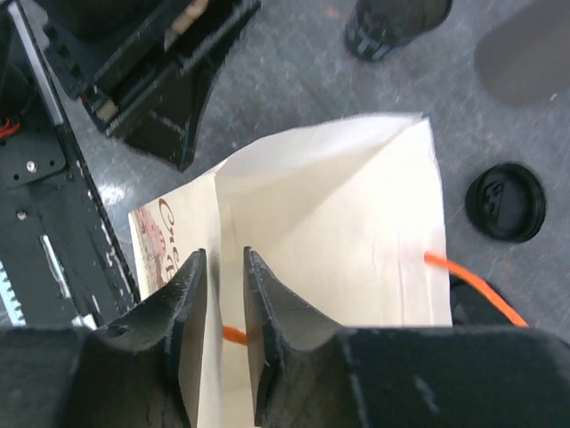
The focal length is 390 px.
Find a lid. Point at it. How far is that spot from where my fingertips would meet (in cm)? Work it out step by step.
Where the fingertips would meet: pixel (224, 258), depth ≈ 15.0 cm
Lid: pixel (504, 204), depth ≈ 44.6 cm
Forward = object depth - fingertip depth = 44.6 - 15.0 = 29.6 cm
Right of the fingertips ≈ 32.4 cm
Down from the fingertips ≈ -2.9 cm
Distance = sqrt(forward^2 + right^2 + down^2) = sqrt(29.6^2 + 32.4^2 + (-2.9)^2) = 44.0 cm
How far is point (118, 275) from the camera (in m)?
0.420
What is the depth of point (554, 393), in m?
0.030
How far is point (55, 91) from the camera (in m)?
0.431
